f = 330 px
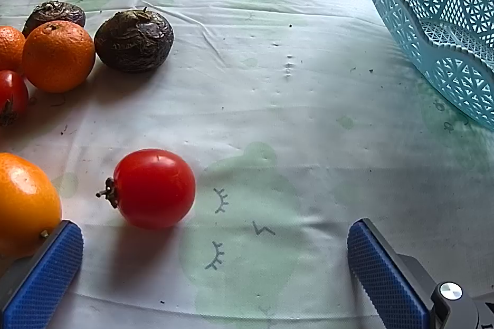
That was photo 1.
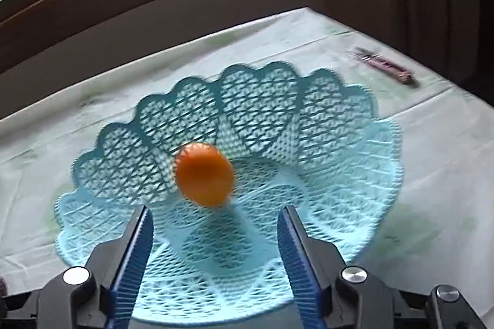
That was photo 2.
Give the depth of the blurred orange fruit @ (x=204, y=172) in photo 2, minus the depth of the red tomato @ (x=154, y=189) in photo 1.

11.1 cm.

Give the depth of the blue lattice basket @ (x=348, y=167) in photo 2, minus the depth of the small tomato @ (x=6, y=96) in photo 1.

6.0 cm.

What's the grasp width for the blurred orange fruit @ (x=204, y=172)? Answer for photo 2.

4.1 cm.

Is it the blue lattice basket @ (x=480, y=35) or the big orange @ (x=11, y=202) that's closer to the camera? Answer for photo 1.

The big orange.

